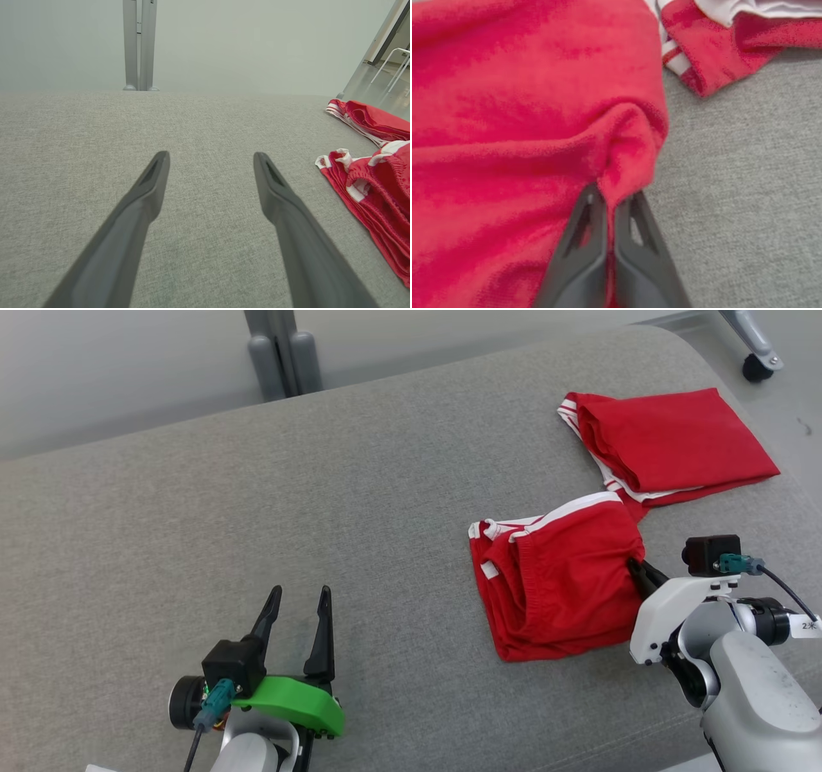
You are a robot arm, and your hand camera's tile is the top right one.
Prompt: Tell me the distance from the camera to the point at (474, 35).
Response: 13.0 cm

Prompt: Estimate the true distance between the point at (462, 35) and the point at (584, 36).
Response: 3.9 cm

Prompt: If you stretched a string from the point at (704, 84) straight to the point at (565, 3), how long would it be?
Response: 6.3 cm

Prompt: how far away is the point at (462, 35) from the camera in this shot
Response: 13.0 cm

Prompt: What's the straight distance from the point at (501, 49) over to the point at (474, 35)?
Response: 1.0 cm

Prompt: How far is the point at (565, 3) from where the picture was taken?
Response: 12.8 cm

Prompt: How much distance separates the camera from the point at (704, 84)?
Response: 16.2 cm

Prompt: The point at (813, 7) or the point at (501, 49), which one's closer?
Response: the point at (501, 49)

